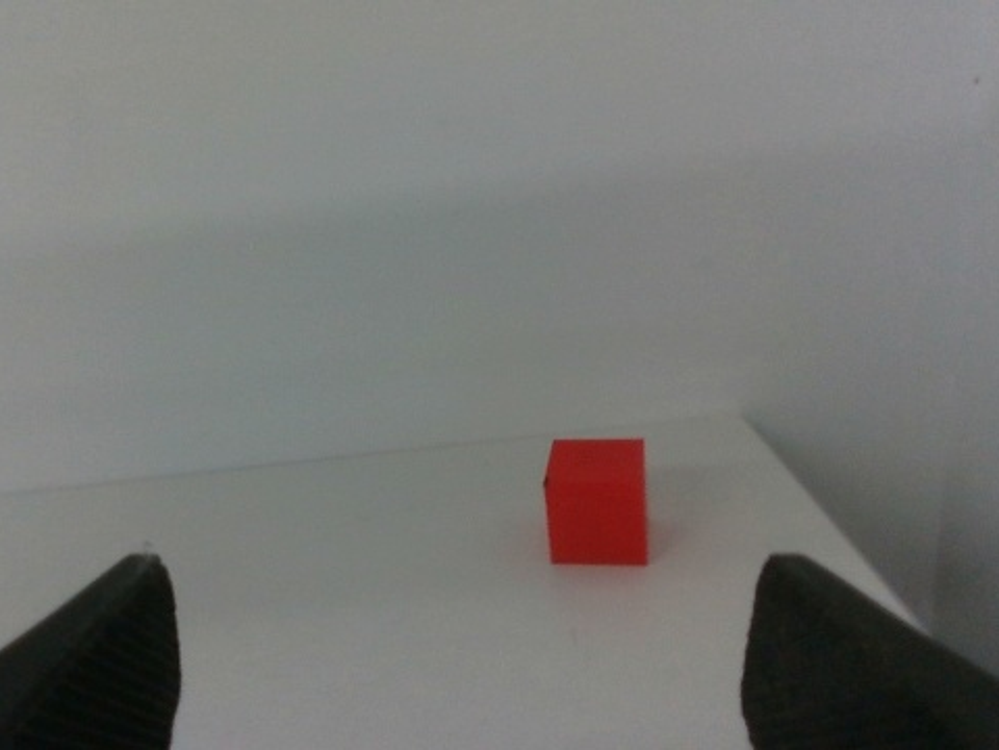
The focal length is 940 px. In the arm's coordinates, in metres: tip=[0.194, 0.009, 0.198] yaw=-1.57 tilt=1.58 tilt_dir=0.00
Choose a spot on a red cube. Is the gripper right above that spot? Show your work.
Red cube: pixel (598, 501)
Spot straight below the gripper: below the image
Gap right in the image ≈ 0.075 m
Gap up in the image ≈ 0.331 m
Image right, in the arm's axes = (cos(yaw), sin(yaw)) = (cos(-1.57), sin(-1.57)) = (0.001, -1.000)
Image up, in the arm's axes = (-sin(yaw), cos(yaw)) = (1.000, 0.001)
Move = gap right · image right + gap up · image up = 0.075 · (0.001, -1.000) + 0.331 · (1.000, 0.001) = (0.331, -0.075) m
Goal = tip + move = (0.194, 0.009) + (0.331, -0.075) = (0.525, -0.066) m
Length of the move = √(0.331² + (-0.075)²) = 0.339 m
Lined up (within 0.02 m)? 0.339 ≥ 0.02, so no
